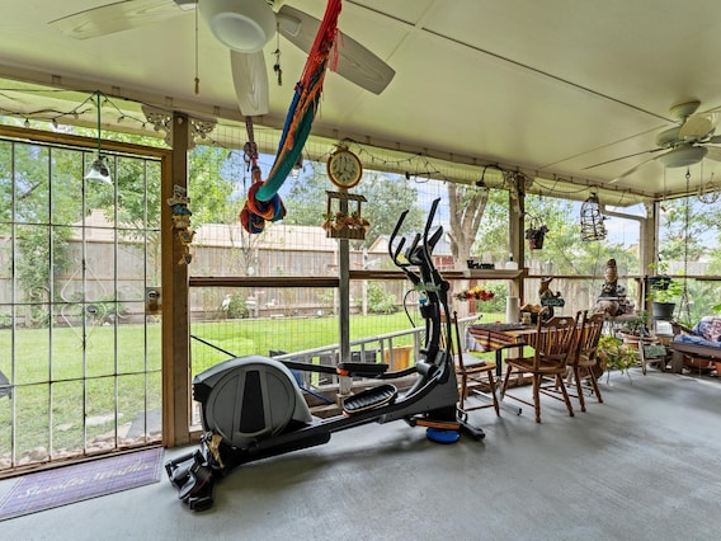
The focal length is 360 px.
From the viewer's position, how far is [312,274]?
11.3 feet

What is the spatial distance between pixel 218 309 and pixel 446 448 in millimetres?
2168

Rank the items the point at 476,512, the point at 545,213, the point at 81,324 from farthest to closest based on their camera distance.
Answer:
the point at 545,213 > the point at 81,324 > the point at 476,512

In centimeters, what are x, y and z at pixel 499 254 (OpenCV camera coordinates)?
(178, -20, 455)

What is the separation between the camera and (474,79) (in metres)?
2.48

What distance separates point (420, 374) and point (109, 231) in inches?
106

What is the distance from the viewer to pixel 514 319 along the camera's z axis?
4.22 m

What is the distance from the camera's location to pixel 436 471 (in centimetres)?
242

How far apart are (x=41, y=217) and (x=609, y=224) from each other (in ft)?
22.3

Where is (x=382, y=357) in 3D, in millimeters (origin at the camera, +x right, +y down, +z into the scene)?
(237, 928, 3804)

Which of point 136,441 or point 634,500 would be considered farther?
point 136,441

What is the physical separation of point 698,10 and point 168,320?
3.74m

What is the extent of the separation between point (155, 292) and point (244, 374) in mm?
1026

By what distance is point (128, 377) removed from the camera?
2795 millimetres

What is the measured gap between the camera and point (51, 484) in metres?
2.31

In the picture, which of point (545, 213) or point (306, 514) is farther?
point (545, 213)

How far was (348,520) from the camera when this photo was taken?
6.41 ft

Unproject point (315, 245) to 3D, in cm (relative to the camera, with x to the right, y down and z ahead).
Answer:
(-43, -24, 345)

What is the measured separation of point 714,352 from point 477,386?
3171 millimetres

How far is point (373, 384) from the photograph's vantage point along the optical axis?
146 inches

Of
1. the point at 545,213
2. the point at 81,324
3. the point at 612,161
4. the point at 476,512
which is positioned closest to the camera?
the point at 476,512

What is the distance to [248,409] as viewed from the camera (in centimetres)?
242
